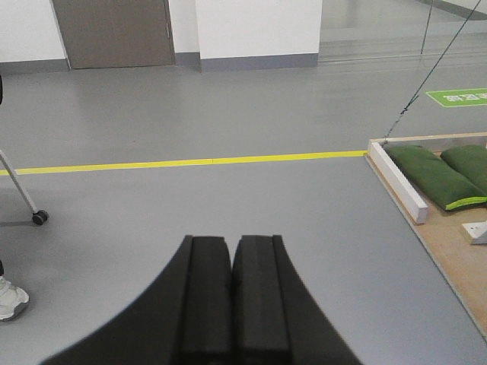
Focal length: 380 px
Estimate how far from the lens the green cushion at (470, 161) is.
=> Approximately 63.0 inches.
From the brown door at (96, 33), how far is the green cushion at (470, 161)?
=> Just about 115.6 inches.
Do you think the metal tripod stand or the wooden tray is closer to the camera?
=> Closer: the wooden tray
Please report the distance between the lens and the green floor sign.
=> Maybe 95.8 inches.
